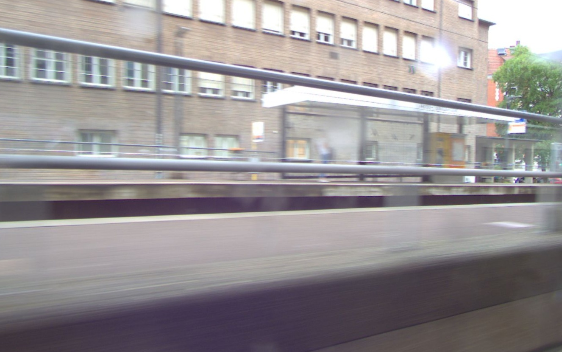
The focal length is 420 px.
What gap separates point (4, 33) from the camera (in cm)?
134

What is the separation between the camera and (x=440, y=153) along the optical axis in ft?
59.1

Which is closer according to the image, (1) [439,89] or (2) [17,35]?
(2) [17,35]

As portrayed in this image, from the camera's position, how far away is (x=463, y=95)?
99.3ft

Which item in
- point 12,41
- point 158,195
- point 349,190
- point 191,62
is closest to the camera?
point 12,41

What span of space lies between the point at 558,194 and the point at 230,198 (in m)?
8.61

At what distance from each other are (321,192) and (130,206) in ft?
17.6

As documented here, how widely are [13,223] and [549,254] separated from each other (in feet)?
13.0

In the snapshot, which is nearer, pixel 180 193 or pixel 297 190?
pixel 180 193

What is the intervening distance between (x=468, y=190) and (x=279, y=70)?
52.0ft

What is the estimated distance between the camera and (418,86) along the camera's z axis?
27532 mm

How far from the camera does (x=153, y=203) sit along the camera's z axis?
403 inches

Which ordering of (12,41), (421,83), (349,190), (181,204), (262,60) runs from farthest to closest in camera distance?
1. (421,83)
2. (349,190)
3. (181,204)
4. (262,60)
5. (12,41)

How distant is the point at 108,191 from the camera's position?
29.4 feet

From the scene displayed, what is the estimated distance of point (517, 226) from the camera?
152 inches

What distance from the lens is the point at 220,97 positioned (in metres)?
19.8

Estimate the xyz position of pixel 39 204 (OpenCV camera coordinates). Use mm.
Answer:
(-5276, 601, 8832)

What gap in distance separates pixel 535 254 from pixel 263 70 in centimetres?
231

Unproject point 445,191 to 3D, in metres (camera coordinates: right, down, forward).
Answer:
(5.91, 0.55, 15.40)

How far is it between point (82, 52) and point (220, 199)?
32.3ft

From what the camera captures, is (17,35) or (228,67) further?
(228,67)

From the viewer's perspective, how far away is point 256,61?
1914mm

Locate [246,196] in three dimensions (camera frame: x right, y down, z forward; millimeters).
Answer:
(-988, 549, 11661)
